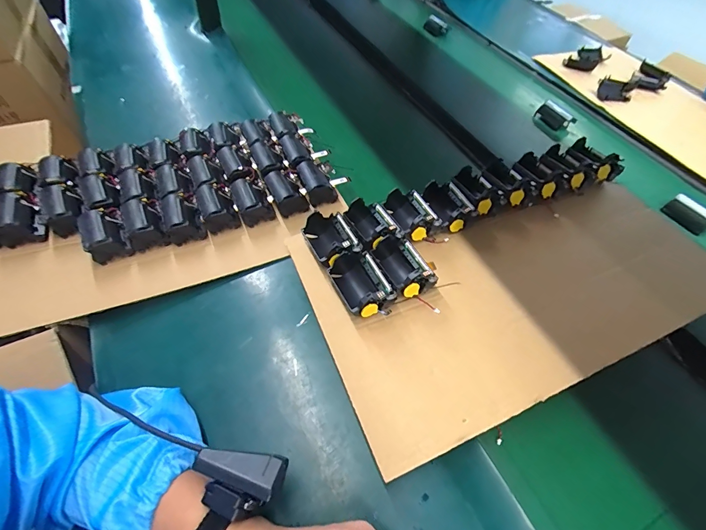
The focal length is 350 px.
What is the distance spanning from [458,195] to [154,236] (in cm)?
42.0

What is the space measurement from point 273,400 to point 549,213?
1.457 ft

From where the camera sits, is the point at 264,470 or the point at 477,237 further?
the point at 477,237

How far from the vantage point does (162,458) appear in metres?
0.298

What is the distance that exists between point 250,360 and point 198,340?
8.4cm

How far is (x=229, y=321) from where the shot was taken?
0.460m

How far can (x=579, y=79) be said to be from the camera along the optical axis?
81.1 cm

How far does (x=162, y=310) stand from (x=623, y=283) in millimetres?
591

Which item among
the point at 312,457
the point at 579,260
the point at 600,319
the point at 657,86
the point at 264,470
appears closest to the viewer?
the point at 264,470

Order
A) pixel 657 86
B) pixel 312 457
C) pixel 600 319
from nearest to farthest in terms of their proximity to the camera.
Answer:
pixel 312 457 → pixel 600 319 → pixel 657 86

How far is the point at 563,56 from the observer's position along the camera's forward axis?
85.7cm

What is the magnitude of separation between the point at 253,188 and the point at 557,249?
0.432m

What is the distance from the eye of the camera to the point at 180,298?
1.523 feet

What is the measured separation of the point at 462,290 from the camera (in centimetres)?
42.2

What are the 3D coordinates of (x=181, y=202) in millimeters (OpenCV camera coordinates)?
(-242, -88, 492)

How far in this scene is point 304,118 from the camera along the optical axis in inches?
25.38

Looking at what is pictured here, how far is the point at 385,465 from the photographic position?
307 mm

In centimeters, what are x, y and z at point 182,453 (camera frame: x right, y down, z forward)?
(-15.0, 16.6, 30.8)

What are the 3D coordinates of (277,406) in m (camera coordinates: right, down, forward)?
(-0.084, 0.159, 0.391)

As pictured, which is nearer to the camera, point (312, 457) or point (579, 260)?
point (312, 457)

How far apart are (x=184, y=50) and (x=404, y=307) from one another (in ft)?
2.785

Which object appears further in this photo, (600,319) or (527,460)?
(600,319)

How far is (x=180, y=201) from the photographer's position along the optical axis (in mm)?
492
